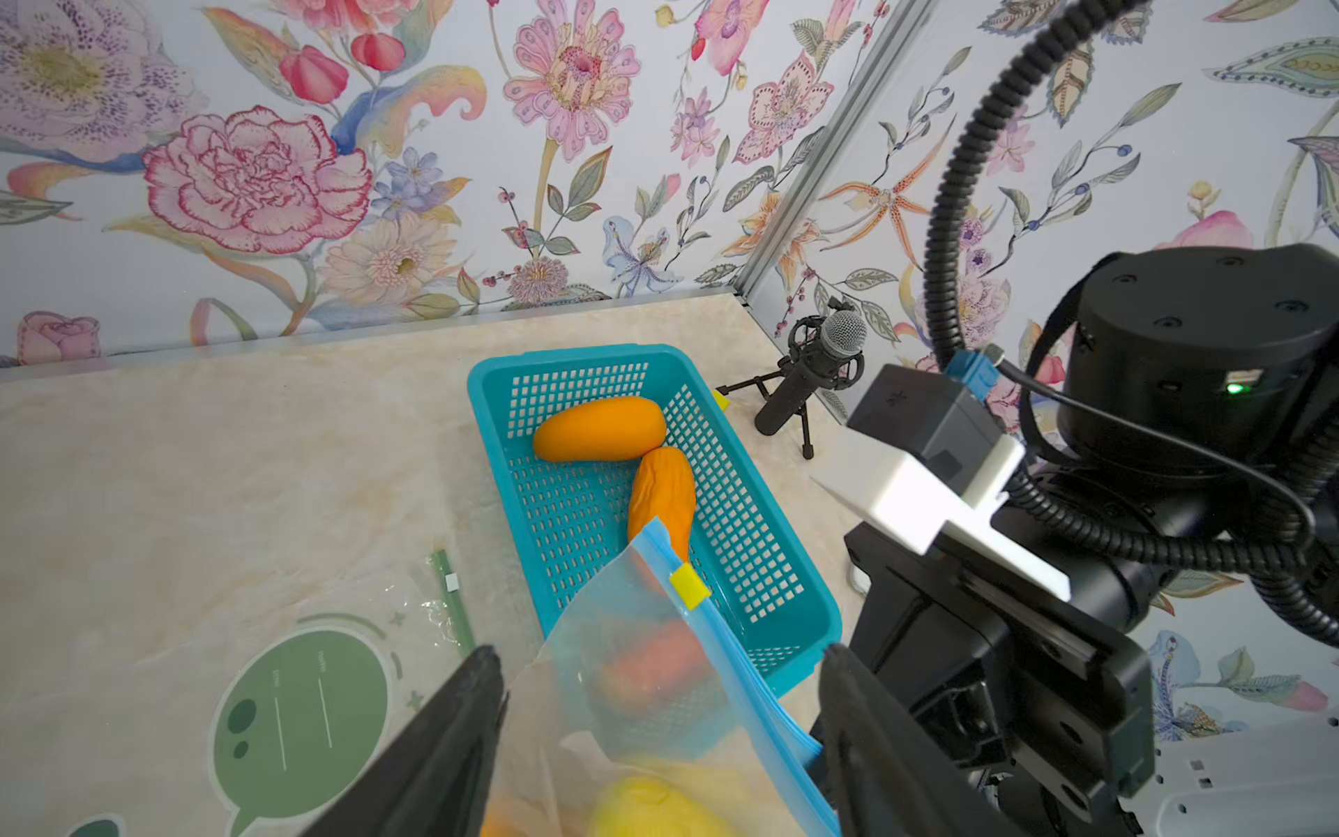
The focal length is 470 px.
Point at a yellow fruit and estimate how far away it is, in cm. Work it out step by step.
Position in the image: (611, 428)
Edges: (533, 437), (665, 425)
Apparent size = √((665 - 533)² + (437 - 425)²) = 133 px
Real size ≈ 14.5 cm
Depth = focal length · real size / apparent size = 470 · 14.5 / 133 = 51.2 cm
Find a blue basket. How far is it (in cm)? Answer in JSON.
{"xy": [565, 503], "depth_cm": 50.3}
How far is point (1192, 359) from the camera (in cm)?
14.0
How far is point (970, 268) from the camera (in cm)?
69.2
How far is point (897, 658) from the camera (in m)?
0.17
